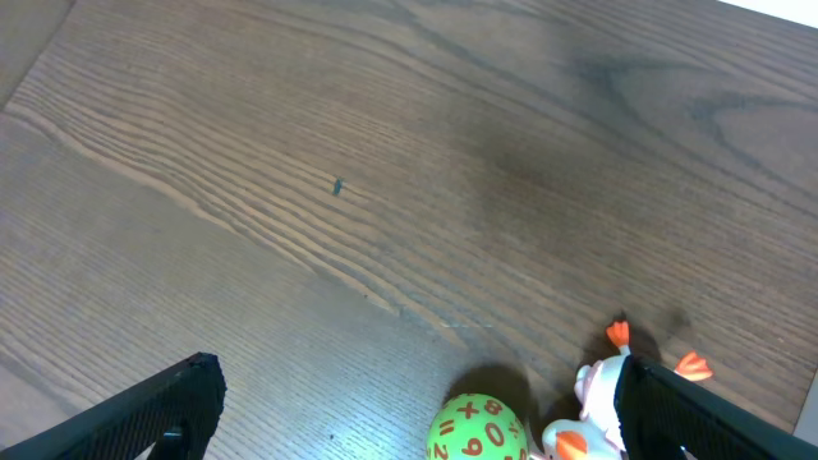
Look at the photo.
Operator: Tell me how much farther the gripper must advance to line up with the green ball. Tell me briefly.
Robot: Roughly 4.0 in.
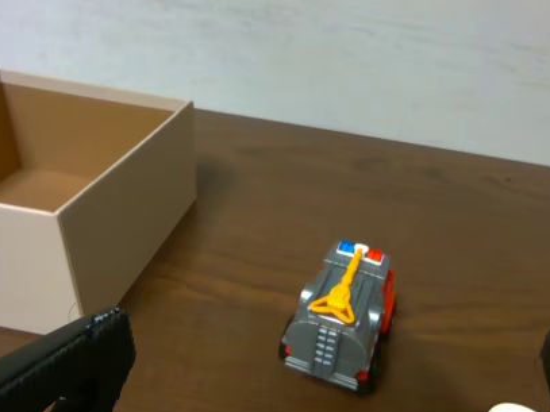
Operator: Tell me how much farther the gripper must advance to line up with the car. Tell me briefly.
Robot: Roughly 4.5 in.
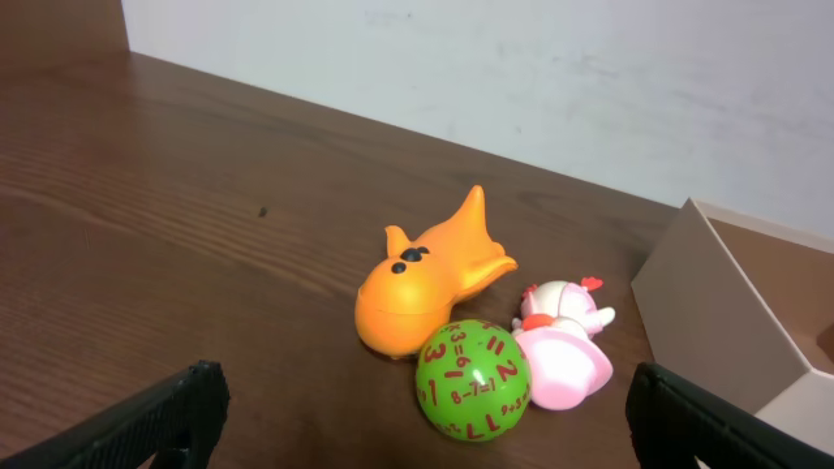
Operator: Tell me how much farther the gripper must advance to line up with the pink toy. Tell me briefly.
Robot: Roughly 5.0 in.
